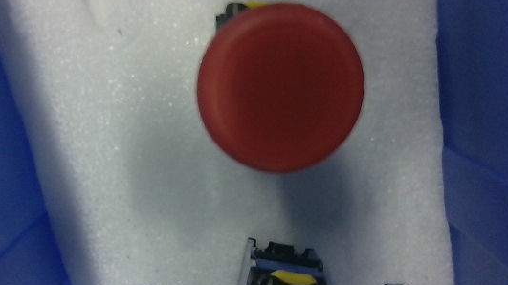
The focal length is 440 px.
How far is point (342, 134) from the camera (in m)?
0.100
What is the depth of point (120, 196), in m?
0.179
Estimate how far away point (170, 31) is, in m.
0.166
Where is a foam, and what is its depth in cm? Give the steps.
Position in the image: (104, 3)
Opposite edges: (31, 142), (441, 142)
Size in pixels = 441 − 31 = 410 px
Real size ≈ 16.4 cm
Distance from the camera = focal length × real size / size in pixels = 440 × 16.4 / 410 = 17.6 cm
